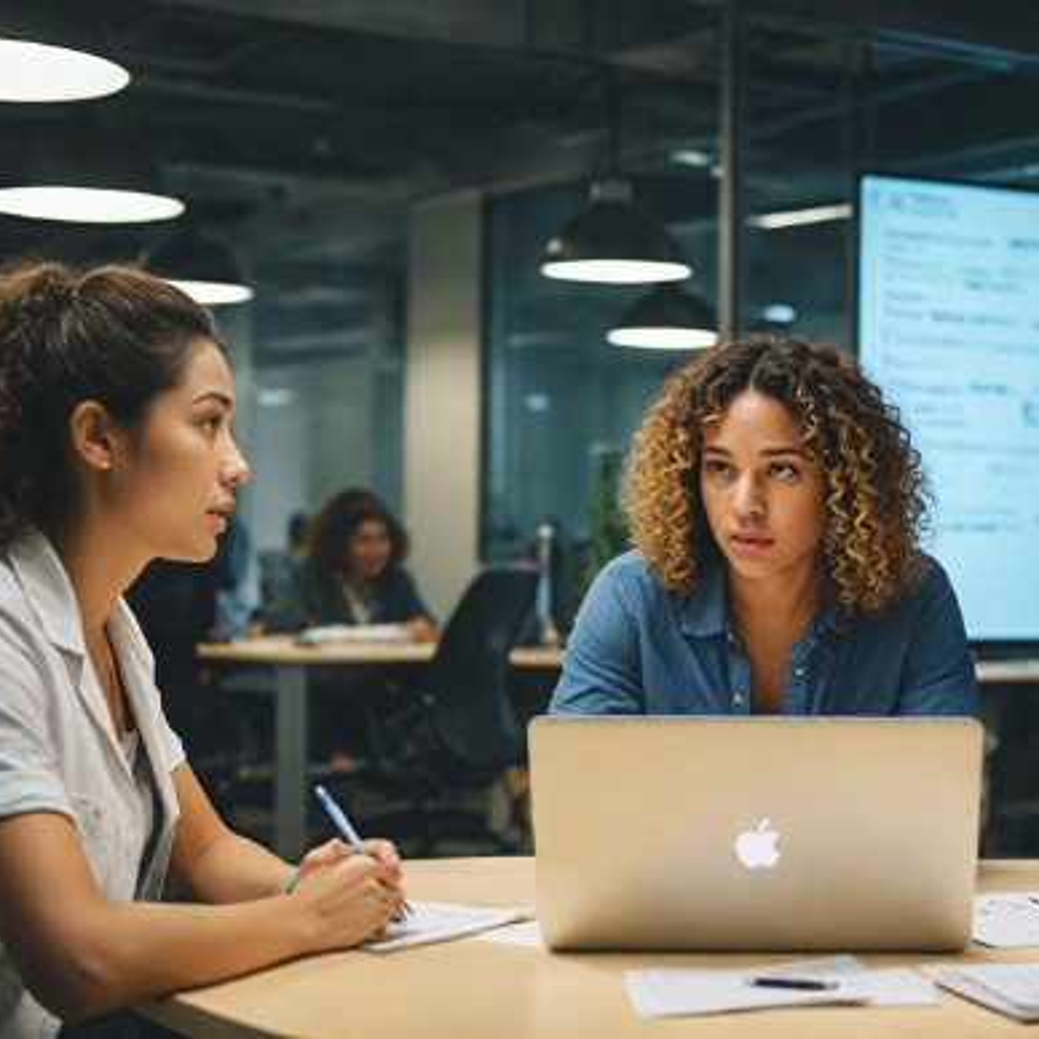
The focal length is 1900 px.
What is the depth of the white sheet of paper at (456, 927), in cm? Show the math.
Edges: (363, 946), (529, 916)
Physical size: about 19.4 cm
Size in pixels = sqrt((529 - 363)^2 + (946 - 916)^2) = 169 px
Distance from the camera = focal length * physical size / size in pixels = 1900 * 19.4 / 169 = 218.1 cm
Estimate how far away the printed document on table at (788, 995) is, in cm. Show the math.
Edges: (628, 993), (925, 977)
Physical size: about 29.0 cm
Size in pixels = sqrt((925 - 628)^2 + (993 - 977)^2) = 297 px
Distance from the camera = focal length * physical size / size in pixels = 1900 * 29.0 / 297 = 185.5 cm
